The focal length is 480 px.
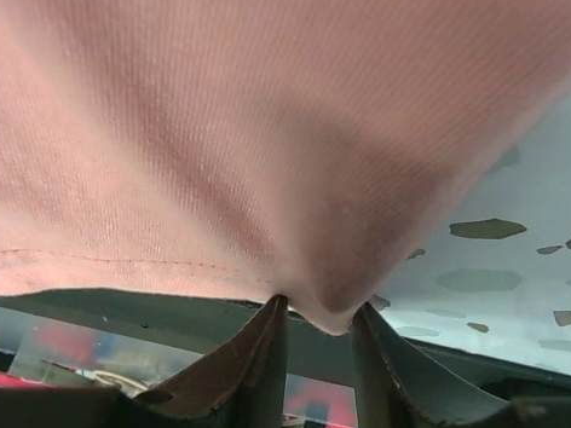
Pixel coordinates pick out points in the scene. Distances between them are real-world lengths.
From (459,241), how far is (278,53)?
0.054 meters

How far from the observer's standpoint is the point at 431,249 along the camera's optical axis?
0.334ft

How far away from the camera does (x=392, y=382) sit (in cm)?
7.6

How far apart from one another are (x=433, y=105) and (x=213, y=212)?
0.179 ft

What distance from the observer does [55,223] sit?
0.117 meters

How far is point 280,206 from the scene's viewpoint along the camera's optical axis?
100 millimetres

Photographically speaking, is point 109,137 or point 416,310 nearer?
point 109,137

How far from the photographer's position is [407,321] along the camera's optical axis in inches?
6.06

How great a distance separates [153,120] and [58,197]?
0.041 metres

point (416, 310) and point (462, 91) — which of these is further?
point (416, 310)

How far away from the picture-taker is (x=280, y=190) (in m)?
0.095

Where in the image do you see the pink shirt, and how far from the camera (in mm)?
(289, 105), 74 mm

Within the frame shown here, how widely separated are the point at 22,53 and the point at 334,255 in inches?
2.77

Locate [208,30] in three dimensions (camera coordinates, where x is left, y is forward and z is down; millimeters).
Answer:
(10, 65, -24)

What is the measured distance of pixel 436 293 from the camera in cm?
12.6

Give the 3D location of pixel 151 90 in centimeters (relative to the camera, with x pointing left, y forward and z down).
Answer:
(2.0, 7.5, -1.9)

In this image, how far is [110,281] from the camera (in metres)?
0.143

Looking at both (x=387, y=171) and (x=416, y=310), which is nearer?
(x=387, y=171)
